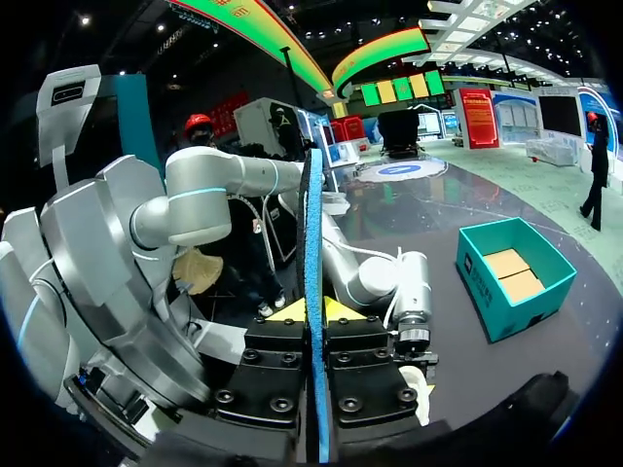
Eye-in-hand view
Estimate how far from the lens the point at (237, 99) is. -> 586.5 cm.
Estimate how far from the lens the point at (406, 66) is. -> 542.5 cm.
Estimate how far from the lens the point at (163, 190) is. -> 48.6 cm.
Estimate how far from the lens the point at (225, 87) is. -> 560.5 cm.
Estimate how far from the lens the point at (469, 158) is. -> 482.5 cm.
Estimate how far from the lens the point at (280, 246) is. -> 233.6 cm.
